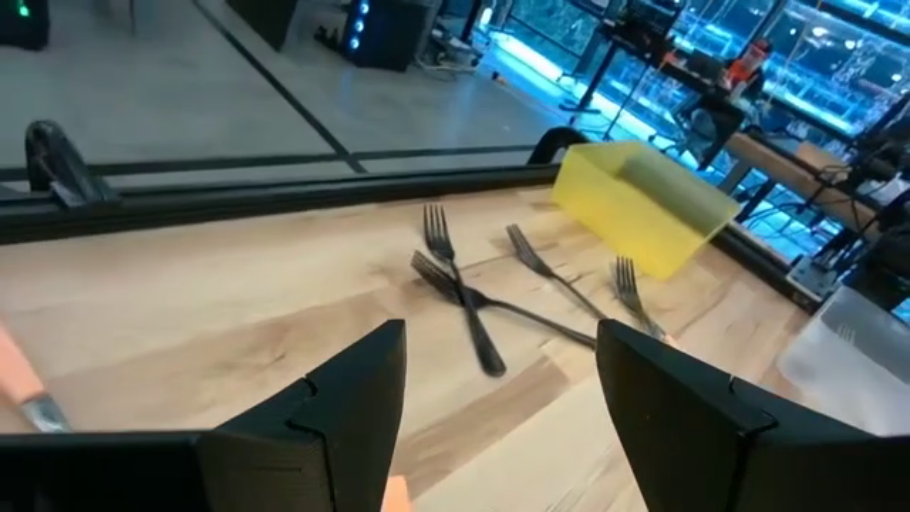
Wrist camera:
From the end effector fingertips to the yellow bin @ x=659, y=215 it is 44.2 centimeters.
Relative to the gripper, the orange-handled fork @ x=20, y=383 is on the left.
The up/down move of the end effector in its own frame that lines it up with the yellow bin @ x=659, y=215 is 6.8 centimeters down.
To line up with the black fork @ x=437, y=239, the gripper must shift left.
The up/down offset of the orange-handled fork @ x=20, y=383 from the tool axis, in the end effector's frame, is 5.8 centimeters down.
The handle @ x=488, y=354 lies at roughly 32.0 centimeters from the camera.
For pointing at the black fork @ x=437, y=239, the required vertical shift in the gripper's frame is down.
